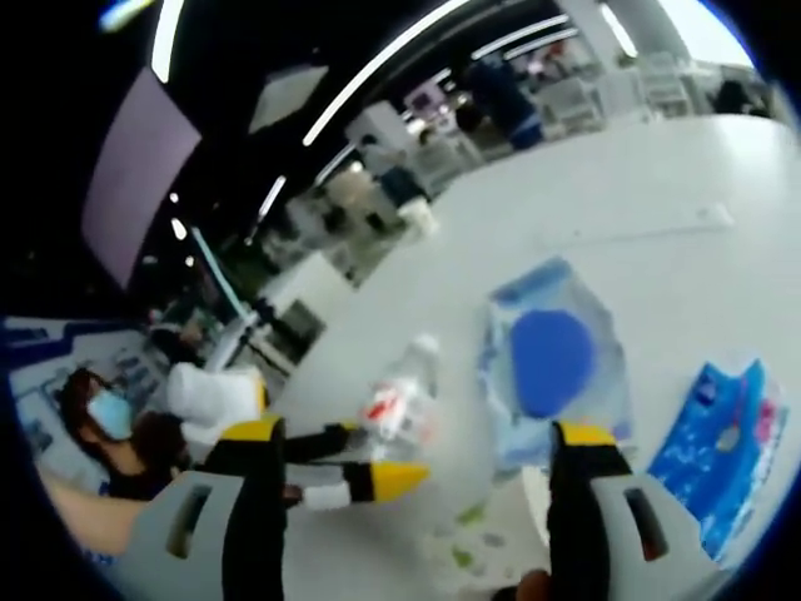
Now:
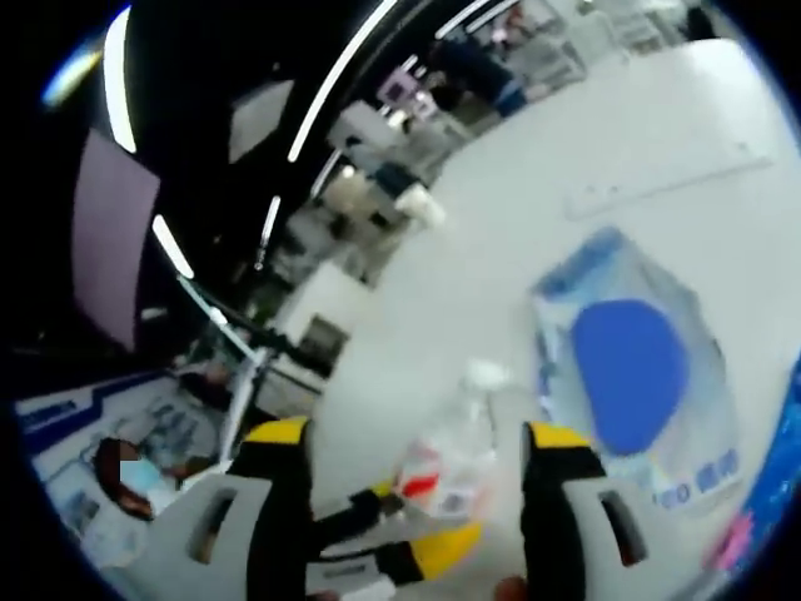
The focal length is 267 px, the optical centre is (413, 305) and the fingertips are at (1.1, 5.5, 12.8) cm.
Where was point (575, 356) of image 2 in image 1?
[511, 345]
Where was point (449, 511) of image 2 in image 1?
[403, 430]
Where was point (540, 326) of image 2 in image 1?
[490, 321]
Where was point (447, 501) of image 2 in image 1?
[401, 421]
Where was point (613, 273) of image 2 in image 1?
[553, 291]
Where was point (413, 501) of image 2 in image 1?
[375, 422]
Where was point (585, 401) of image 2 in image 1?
[512, 377]
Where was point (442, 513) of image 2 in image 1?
[397, 431]
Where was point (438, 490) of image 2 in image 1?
[395, 411]
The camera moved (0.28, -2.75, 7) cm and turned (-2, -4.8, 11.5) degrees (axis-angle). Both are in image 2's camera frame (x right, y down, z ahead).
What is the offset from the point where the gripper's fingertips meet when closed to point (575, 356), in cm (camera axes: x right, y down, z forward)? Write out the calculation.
In image 1: (511, 345)
Lens distortion: too large to triangulate
Estimated depth ≈ 16.0 cm
Right of the camera ≈ 11.3 cm
Down from the camera ≈ 3.5 cm
Offset = (right, down, depth) - fingertips = (11.3, 3.5, 16.0) - (1.1, 5.5, 12.8) = (10.2, -2.0, 3.2) cm
Between the fingers? no
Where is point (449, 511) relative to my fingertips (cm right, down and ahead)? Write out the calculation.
In image 1: (403, 430)
Lens distortion: too large to triangulate
Estimated depth ≈ 13.6 cm
Right of the camera ≈ 2.4 cm
Down from the camera ≈ 13.6 cm
Offset = (right, down, depth) - fingertips = (2.4, 13.6, 13.6) - (1.1, 5.5, 12.8) = (1.3, 8.1, 0.8) cm
Between the fingers? no
